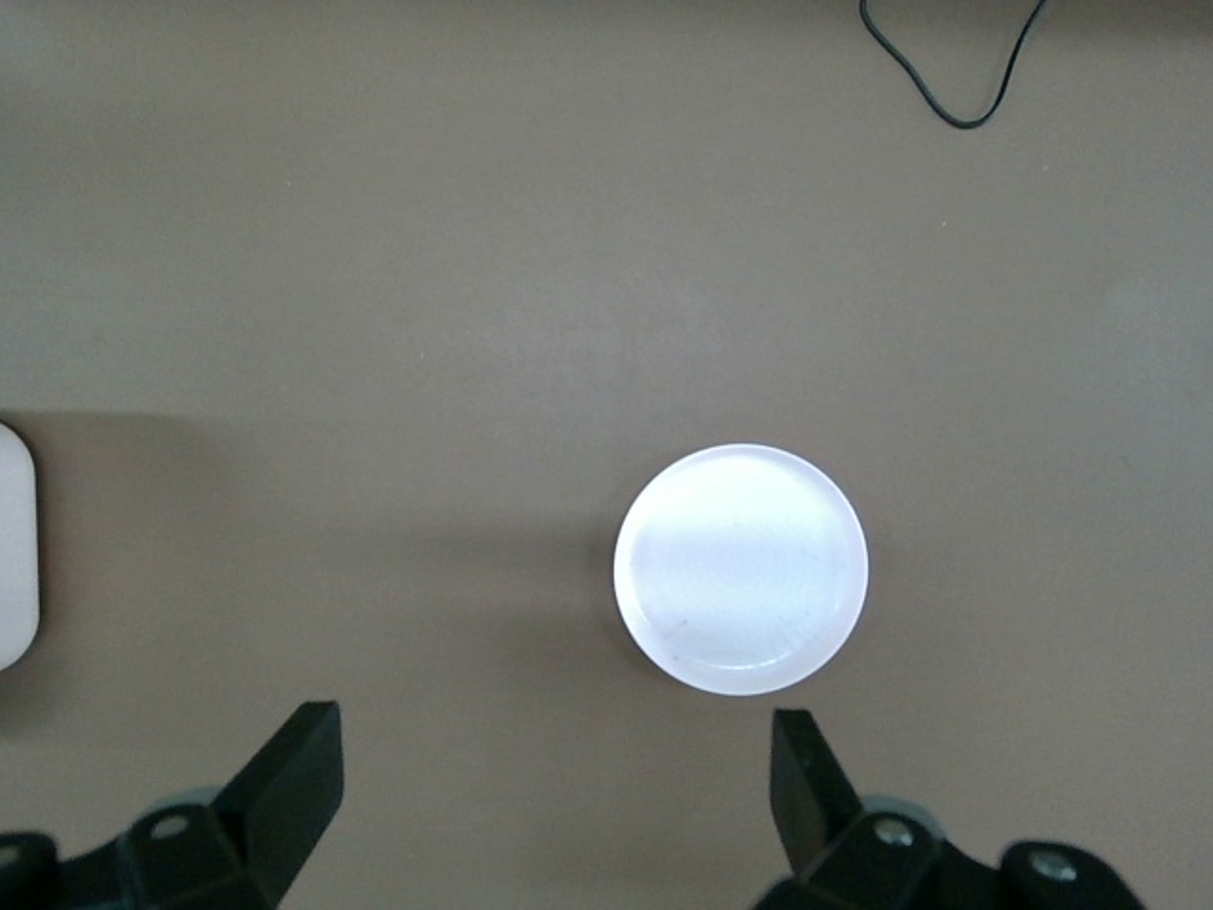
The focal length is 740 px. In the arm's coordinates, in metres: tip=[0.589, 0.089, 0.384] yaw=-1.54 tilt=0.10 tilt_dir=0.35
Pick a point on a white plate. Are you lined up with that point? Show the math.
White plate: at (740, 550)
Spot straight below the gripper: (608, 525)
Gap right in the image ≈ 0.097 m
Gap up in the image ≈ -0.020 m
Image right, in the arm's axes = (cos(yaw), sin(yaw)) = (cos(-1.54), sin(-1.54)) = (0.031, -1.000)
Image up, in the arm's axes = (-sin(yaw), cos(yaw)) = (1.000, 0.031)
Move = gap right × image right + gap up × image up = 0.097 × (0.031, -1.000) + (-0.020) × (1.000, 0.031) = (-0.017, -0.098) m
New position = tip + move = (0.589, 0.089) + (-0.017, -0.098) = (0.572, -0.009) m
Length of the move = √((-0.017)² + (-0.098)²) = 0.099 m
Lined up (within 0.02 m)? 0.099 ≥ 0.02, so no
